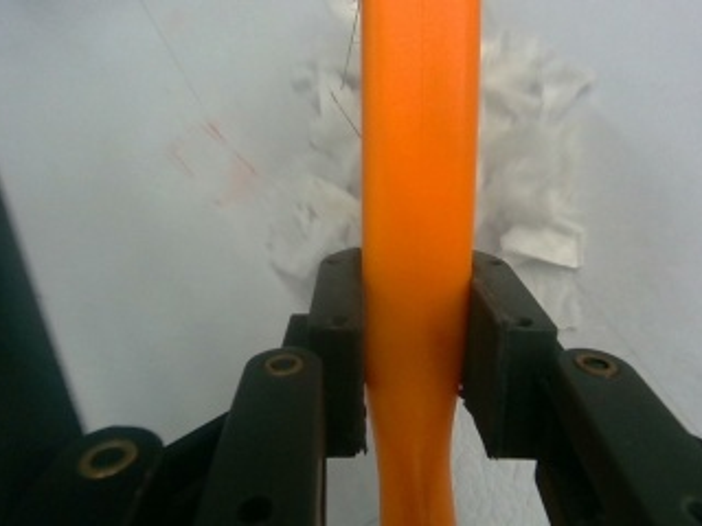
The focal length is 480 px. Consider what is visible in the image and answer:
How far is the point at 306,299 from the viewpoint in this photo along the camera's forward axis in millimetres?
197

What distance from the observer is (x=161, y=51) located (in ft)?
0.834

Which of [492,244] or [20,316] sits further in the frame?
[20,316]

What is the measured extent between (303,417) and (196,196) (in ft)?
0.596

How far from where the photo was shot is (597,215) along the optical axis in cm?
18.9

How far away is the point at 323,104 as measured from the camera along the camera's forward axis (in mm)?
227

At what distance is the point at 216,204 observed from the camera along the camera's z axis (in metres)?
0.219

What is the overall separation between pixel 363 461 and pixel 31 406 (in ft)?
0.709

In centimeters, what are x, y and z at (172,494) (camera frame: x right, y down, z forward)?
(-2.3, 3.0, 6.3)

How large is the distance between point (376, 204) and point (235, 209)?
0.142 m

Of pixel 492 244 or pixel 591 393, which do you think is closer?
pixel 591 393

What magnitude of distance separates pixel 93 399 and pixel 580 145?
23.1cm

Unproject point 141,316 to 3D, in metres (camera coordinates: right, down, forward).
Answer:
(-0.090, 0.023, 0.208)

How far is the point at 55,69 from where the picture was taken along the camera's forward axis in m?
0.262

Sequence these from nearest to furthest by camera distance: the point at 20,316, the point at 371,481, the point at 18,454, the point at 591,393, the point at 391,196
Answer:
the point at 591,393 < the point at 391,196 < the point at 371,481 < the point at 18,454 < the point at 20,316

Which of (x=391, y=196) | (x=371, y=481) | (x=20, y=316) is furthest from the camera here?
(x=20, y=316)

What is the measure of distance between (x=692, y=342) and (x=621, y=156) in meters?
0.079

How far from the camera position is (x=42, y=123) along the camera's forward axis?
9.89 inches

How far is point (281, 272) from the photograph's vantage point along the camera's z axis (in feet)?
0.661

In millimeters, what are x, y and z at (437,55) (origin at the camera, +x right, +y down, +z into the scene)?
(15, -35, 80)

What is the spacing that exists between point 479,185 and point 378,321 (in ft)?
0.426

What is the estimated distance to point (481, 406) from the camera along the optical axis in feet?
0.268
